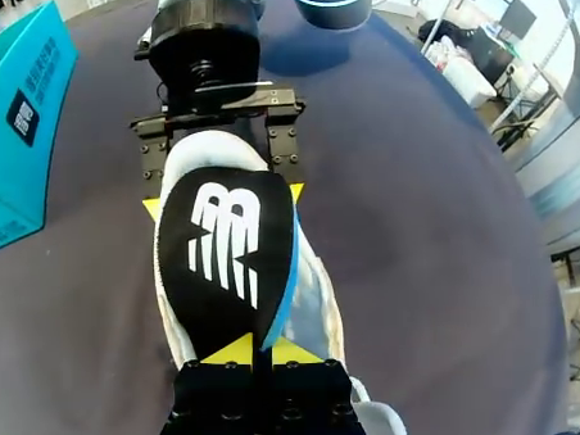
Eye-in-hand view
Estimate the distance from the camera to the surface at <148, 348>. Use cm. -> 17.9
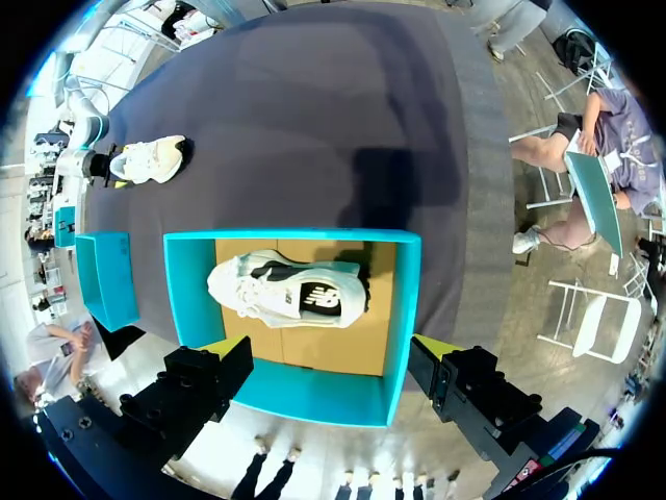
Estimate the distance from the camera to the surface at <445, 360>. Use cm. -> 7.3
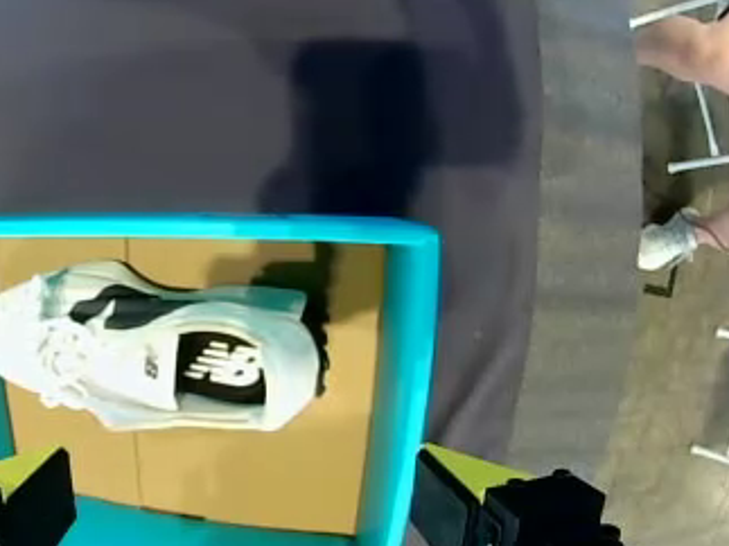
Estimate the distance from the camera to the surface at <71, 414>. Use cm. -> 36.9
